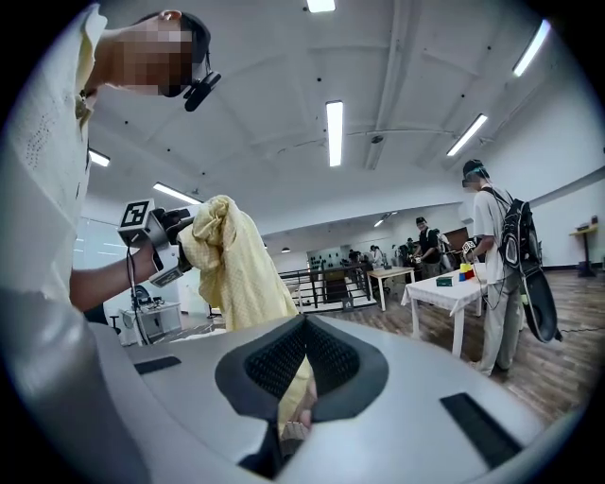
[request] For this image, determine the depth of the spot at pixel 392,198.
[reply] 3.76 meters
[request] How do the spot at pixel 337,253 and the spot at pixel 202,191 compare, which is closer to the camera?
[reply] the spot at pixel 202,191
[request] Give me the range from the camera to the spot at pixel 233,139.
[reply] 2.72 meters
[request] The spot at pixel 391,157 closer than the spot at pixel 193,215? Reply YES or NO.
[reply] NO
[request] Are the camera and the spot at pixel 405,190 separated by more than 6.5 meters? Reply YES or NO.
[reply] NO
[request] Estimate the true distance between the spot at pixel 193,215 and the spot at pixel 392,198.
[reply] 4.80 meters
[request] Taking depth into account, what's the distance between the spot at pixel 202,191 and the spot at pixel 391,157?
[reply] 6.31 meters
